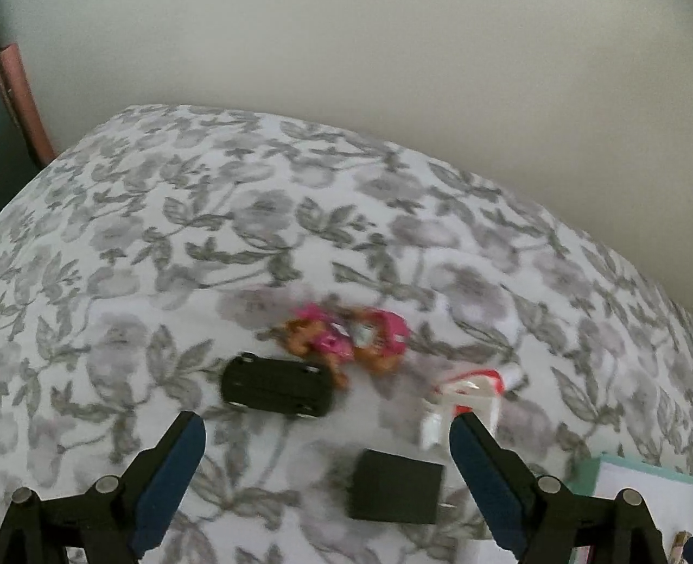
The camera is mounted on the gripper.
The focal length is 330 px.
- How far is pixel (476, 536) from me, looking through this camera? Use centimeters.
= 16.1
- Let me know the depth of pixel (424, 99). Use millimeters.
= 379
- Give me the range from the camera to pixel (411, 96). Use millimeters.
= 384
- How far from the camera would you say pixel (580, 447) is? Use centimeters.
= 19.5
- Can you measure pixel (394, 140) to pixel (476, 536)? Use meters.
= 0.451
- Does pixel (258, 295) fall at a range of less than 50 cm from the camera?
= yes
